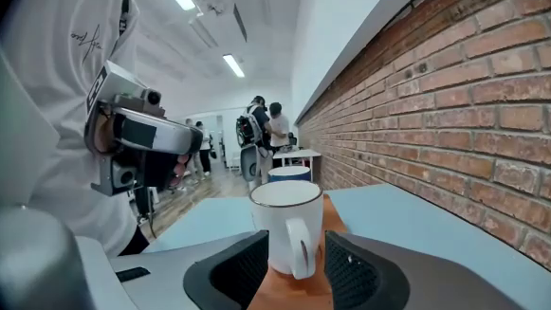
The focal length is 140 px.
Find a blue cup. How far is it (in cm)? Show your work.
Position in the image: (289, 173)
Edge pixels: (268, 174), (310, 173)
Apparent size = sqrt((310 - 268)^2 + (174 - 173)^2) = 42 px
Actual size: about 6.9 cm
Depth = focal length * actual size / apparent size = 140 * 6.9 / 42 = 23.0 cm
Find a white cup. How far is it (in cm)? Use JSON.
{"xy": [287, 209], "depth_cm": 11.7}
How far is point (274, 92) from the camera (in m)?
4.004
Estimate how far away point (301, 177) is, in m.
0.224
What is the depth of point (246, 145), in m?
1.750
